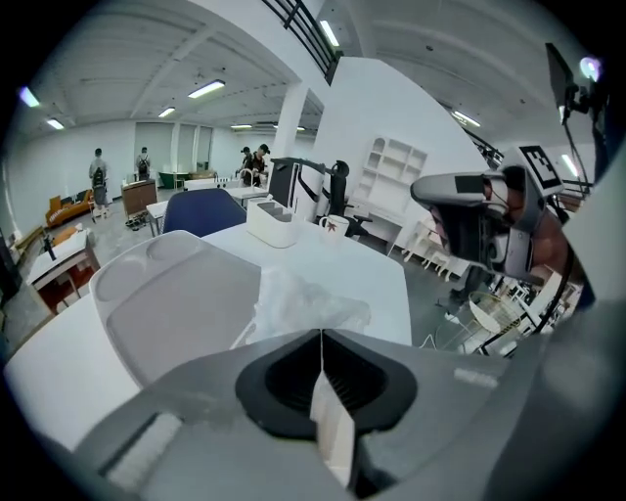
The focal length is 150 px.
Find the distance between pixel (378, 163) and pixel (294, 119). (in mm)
I'd say 1495 millimetres.
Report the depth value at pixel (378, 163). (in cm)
Somewhere near 214.5 centimetres.
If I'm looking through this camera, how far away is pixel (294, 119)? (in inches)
Maybe 68.0 inches.
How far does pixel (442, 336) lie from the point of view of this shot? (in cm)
It's roughly 113.5 centimetres from the lens.
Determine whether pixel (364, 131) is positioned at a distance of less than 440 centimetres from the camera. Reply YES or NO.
YES
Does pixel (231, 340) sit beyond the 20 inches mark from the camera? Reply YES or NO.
NO
